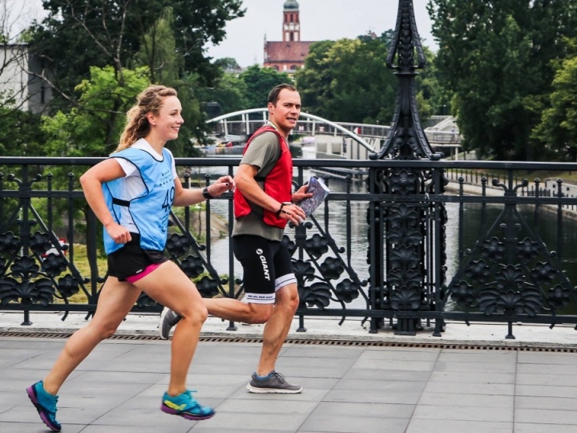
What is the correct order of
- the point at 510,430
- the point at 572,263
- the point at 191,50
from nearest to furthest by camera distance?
the point at 510,430 < the point at 572,263 < the point at 191,50

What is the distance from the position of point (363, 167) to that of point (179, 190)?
2.49 meters

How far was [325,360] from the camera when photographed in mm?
7306

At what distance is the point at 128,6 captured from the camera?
165 feet

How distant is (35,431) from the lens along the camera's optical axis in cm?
542

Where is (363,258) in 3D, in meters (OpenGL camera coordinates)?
(2.04, -1.14, -29.74)

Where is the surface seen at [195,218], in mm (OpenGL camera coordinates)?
(-4162, -89, -48855)

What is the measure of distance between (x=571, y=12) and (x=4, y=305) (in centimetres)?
7134

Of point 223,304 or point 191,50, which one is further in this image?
point 191,50

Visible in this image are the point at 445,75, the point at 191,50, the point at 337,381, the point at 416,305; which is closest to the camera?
the point at 337,381

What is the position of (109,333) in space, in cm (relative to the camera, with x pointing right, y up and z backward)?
(-90, -59, -553)

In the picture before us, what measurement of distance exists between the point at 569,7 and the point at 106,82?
154 ft

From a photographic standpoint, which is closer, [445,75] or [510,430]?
[510,430]

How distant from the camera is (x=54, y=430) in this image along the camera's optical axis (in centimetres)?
540

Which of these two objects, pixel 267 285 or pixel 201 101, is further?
pixel 201 101

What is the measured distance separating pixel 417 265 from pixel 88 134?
97.8 feet

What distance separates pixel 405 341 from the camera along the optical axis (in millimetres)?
7878

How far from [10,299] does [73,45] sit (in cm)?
4569

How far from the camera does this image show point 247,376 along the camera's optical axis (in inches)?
267

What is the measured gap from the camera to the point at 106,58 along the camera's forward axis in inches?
2028

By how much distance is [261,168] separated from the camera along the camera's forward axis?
6.04m

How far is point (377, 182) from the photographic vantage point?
8.09m

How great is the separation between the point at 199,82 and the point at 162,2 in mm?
4807
